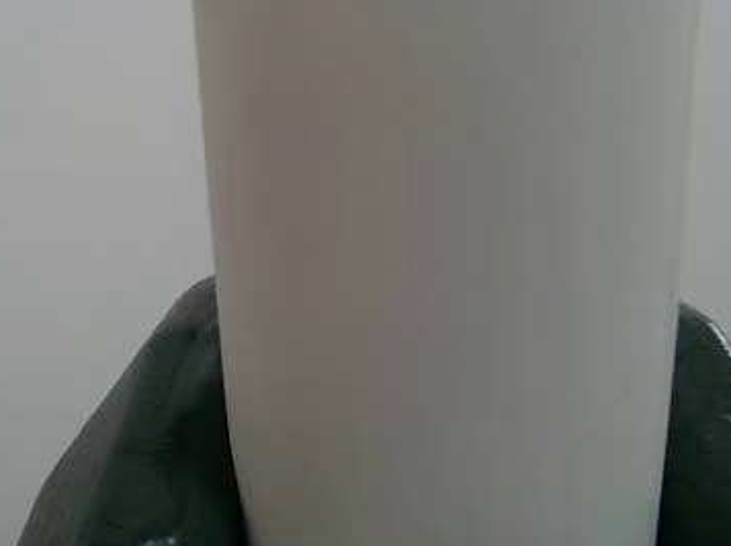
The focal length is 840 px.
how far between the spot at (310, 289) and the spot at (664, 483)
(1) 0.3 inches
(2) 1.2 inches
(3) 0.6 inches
2
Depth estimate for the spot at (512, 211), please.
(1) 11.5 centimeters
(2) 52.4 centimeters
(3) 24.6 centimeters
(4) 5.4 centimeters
4
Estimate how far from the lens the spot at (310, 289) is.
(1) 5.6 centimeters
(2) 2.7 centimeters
1
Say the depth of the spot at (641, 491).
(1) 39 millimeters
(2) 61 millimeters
2
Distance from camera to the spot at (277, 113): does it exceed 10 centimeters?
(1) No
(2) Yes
1
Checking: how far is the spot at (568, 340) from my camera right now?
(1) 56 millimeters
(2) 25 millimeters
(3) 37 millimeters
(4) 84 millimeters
1
